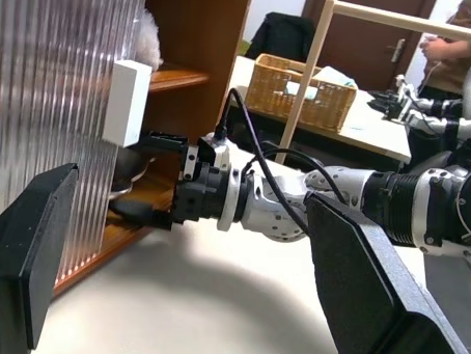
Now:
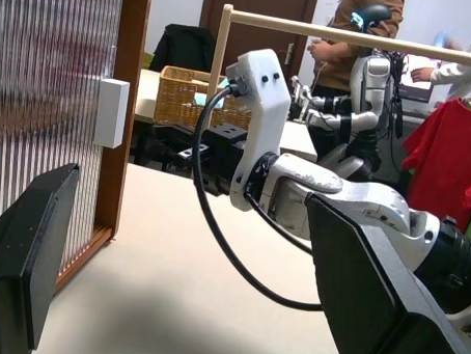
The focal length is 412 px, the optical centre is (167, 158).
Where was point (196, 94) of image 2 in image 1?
[289, 84]
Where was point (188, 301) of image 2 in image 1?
[256, 263]
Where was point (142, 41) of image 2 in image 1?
[241, 28]
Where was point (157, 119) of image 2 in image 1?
[247, 105]
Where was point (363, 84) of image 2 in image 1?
out of view
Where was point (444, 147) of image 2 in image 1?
out of view
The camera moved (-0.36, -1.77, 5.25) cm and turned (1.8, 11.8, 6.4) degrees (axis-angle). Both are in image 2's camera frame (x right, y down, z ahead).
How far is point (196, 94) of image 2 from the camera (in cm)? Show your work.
In image 1: (289, 84)
Lens distortion: small
Corrected for the turn = (289, 84) rotated by (-1.8, -11.8, -6.4) degrees = (193, 92)
Shift in x = 193 - 196 = -3 px, too small to triangulate
Estimated depth ≈ 113.7 cm
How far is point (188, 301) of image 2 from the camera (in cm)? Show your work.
In image 1: (256, 263)
Lens distortion: small
Corrected for the turn = (256, 263) rotated by (-1.8, -11.8, -6.4) degrees = (182, 268)
Shift in y = 268 - 301 = -33 px
Pixels from centre = 268 - 158 = 110 px
Depth = (focal length × move down - pixels from centre × move ahead) / shift = (412 × (-1.77) - 110 × 5.25) / (-33) = (-729.24 - 577.5) / (-33) = -1306.74 / (-33) = 39.6 cm
